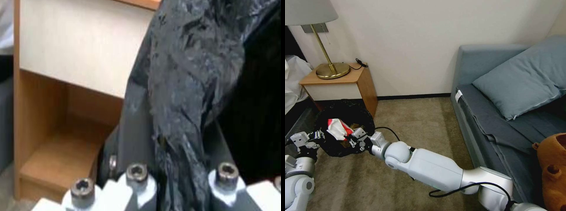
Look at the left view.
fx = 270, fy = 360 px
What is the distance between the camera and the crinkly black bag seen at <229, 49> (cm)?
Around 12.1 cm

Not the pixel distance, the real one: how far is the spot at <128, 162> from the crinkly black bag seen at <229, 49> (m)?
Around 0.060 m

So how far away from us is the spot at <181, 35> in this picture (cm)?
Around 12.2 cm

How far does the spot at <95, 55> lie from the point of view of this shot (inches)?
Around 21.9 in

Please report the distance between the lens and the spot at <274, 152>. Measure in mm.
Around 214 mm

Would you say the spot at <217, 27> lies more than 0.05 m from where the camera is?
Yes

